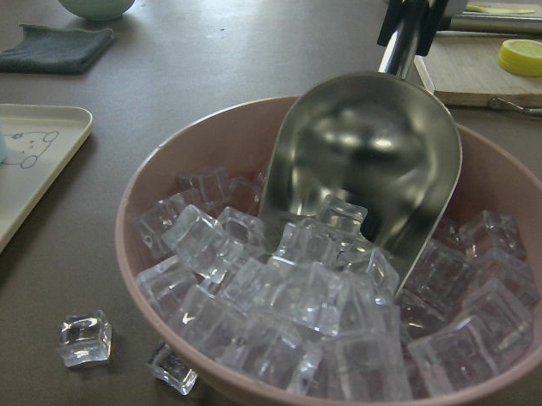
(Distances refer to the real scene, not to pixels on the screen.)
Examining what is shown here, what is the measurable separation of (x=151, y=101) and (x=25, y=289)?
0.25 m

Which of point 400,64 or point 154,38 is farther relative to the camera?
point 154,38

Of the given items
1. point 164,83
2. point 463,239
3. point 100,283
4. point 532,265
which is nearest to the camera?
point 532,265

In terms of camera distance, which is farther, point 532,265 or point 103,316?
point 103,316

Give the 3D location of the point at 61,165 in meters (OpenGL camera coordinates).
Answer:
(-0.180, 0.033, -0.344)

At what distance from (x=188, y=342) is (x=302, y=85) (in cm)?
38.8

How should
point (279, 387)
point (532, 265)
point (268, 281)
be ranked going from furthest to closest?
point (532, 265)
point (268, 281)
point (279, 387)

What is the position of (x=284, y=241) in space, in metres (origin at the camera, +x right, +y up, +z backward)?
(0.007, -0.019, -0.192)

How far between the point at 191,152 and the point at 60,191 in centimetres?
15.5

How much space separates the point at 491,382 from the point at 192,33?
1.945 feet

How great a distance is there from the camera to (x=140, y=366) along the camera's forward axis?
0.734 ft

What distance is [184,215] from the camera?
194 millimetres

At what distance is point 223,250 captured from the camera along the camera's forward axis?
7.27 inches

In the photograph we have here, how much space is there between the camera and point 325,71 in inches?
19.86

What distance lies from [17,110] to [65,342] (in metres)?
0.30

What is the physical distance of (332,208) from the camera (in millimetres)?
209

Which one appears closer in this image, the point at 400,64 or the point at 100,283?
the point at 400,64

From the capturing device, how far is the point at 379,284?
0.18m

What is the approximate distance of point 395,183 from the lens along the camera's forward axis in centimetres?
21.1

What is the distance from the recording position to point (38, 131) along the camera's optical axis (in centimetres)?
39.6

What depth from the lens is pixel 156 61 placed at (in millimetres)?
525

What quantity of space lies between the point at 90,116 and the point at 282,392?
0.36m

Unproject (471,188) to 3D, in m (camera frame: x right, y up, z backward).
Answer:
(0.120, 0.009, -0.239)
